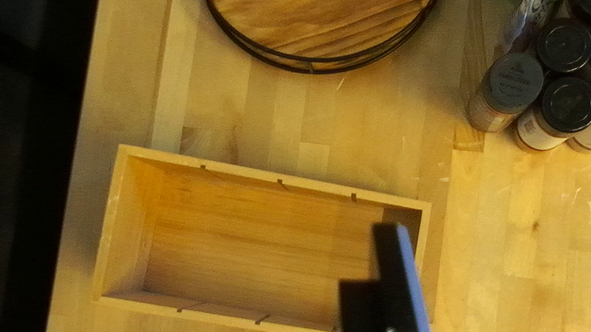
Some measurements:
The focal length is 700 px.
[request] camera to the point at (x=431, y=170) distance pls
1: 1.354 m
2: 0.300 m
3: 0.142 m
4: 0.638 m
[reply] 4
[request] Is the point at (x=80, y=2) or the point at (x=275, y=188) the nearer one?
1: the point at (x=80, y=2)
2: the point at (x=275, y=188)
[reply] 2
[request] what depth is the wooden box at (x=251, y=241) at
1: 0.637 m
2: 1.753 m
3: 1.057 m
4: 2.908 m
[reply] 1
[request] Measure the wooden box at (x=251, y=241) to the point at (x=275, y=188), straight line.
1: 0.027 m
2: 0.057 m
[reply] 2
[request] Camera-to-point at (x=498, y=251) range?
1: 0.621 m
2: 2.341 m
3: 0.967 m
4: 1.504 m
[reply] 1
